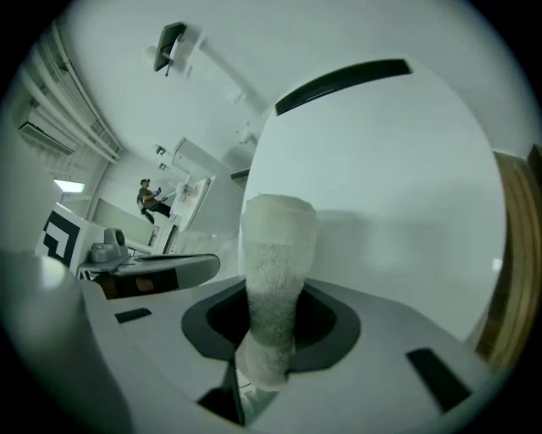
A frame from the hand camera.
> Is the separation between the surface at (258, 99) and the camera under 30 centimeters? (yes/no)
No.
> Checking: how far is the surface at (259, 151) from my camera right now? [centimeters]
27.8 centimeters.
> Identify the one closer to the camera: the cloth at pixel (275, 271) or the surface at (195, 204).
The cloth at pixel (275, 271).
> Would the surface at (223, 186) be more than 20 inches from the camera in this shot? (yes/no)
Yes.
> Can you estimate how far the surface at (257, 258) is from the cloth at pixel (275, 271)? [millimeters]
13 millimeters.
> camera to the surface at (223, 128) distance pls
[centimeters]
80.0 centimeters.
